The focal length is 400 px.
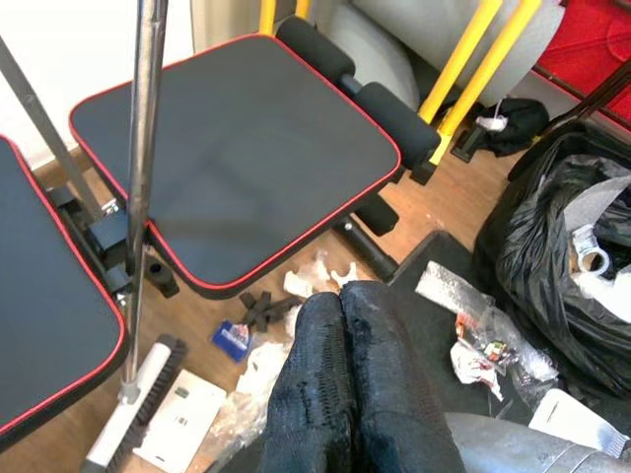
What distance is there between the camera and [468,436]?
33.7 centimetres

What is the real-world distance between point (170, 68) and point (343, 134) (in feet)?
0.72

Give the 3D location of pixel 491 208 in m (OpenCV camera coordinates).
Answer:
(0.440, -0.070, 1.036)

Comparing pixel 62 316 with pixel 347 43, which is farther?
pixel 347 43

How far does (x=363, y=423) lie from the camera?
0.201ft

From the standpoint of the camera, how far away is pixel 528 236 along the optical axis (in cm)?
77.4

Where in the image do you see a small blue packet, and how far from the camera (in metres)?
(236, 337), 0.716 metres

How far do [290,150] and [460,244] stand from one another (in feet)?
2.09

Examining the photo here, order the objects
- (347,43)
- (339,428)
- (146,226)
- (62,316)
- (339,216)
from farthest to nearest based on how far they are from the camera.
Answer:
(347,43), (339,216), (146,226), (62,316), (339,428)

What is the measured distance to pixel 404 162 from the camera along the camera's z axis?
516 millimetres

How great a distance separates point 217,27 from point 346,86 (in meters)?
0.62

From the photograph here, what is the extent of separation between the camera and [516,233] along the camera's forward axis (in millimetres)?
789

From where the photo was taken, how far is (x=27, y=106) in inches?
19.51

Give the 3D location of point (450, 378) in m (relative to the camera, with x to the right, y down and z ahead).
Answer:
(0.255, 0.284, 0.793)

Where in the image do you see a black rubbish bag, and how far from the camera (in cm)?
(566, 255), 76.8 cm

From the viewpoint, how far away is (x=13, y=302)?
0.32 m

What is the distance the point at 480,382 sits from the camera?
80.0 cm

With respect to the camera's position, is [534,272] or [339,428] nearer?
[339,428]

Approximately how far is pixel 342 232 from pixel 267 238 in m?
0.47

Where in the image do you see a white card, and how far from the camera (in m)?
(182, 419), 0.649 m
